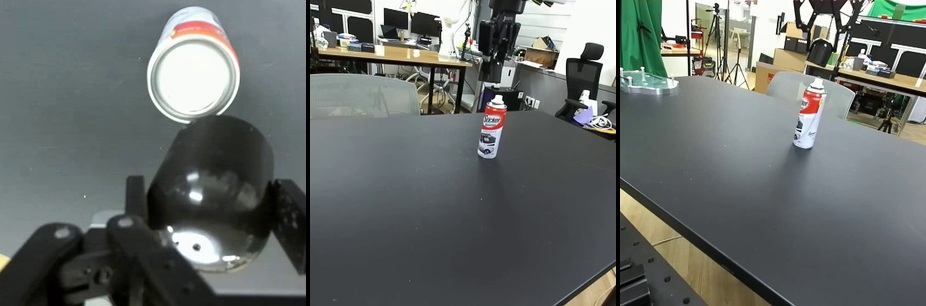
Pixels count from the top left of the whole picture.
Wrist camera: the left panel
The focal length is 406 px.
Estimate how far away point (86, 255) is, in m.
0.114
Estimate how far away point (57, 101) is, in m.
0.401
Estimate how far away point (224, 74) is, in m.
0.224
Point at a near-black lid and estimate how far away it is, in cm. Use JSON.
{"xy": [216, 146], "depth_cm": 16.1}
